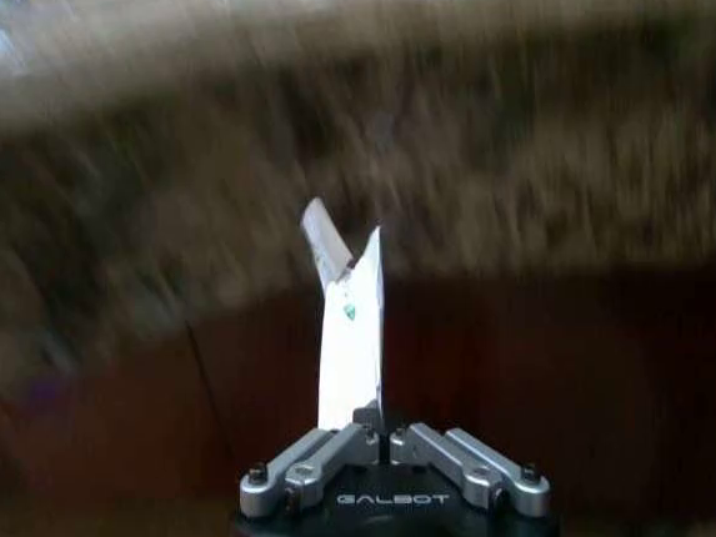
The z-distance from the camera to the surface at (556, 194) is 37 cm.
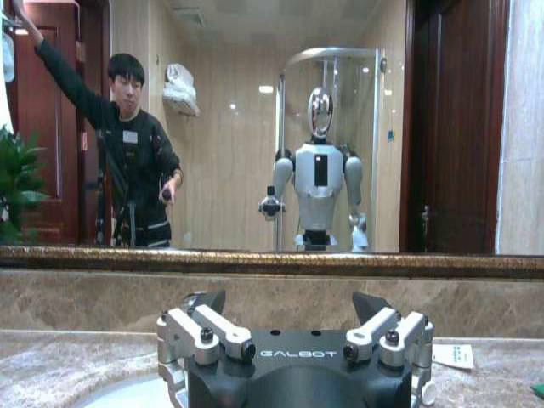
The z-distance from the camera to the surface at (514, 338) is 38 cm.
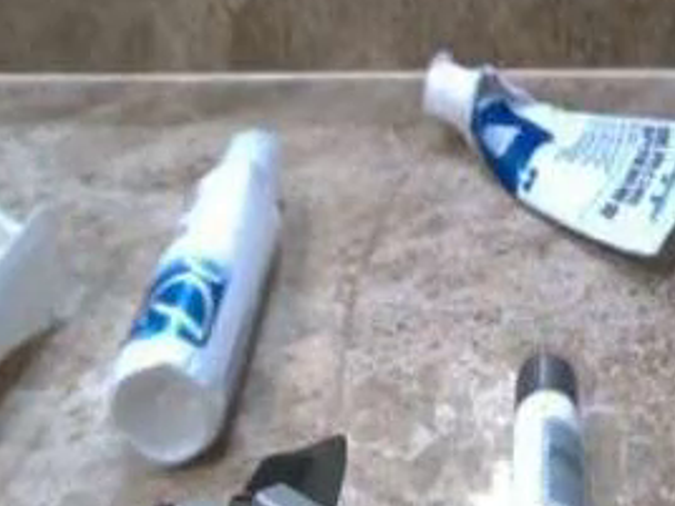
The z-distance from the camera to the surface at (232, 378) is 30 cm.
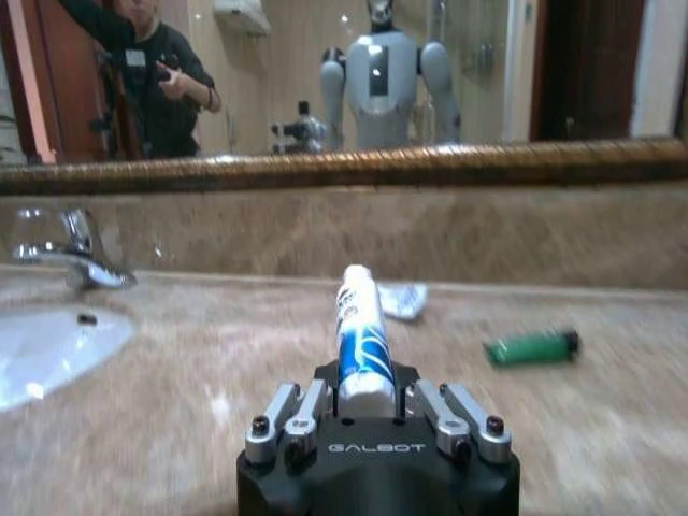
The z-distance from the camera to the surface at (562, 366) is 39 cm.
